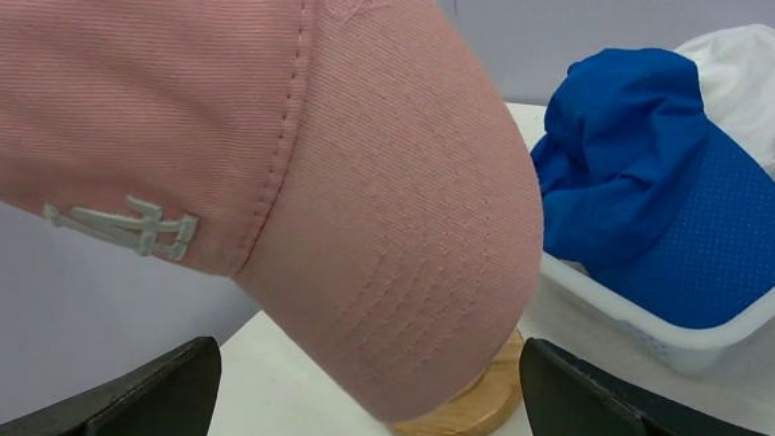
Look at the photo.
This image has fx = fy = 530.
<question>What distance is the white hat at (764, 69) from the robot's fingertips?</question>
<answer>Close to 42.6 cm.</answer>
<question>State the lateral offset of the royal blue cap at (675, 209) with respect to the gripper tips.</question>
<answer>Best guess: 22.5 cm right.</answer>
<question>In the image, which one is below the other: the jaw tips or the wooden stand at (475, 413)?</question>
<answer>In the image, the wooden stand at (475, 413) is below the jaw tips.</answer>
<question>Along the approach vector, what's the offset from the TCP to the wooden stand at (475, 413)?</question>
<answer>Around 11.8 cm forward.</answer>
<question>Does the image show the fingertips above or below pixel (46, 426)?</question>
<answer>In the image, the fingertips are above pixel (46, 426).</answer>
